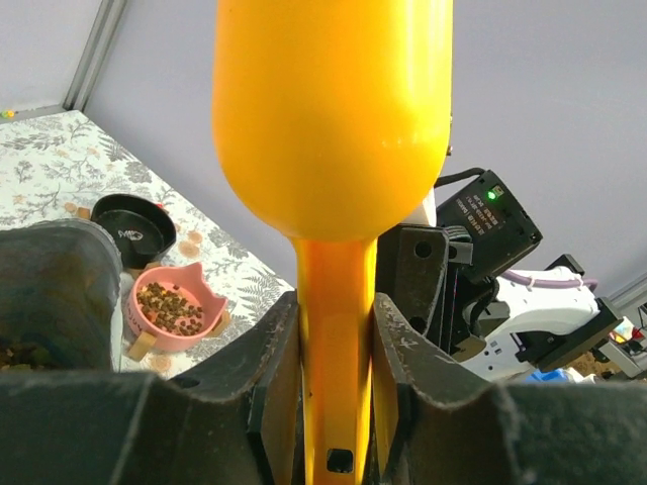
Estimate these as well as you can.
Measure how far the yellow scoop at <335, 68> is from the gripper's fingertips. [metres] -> About 0.082m.
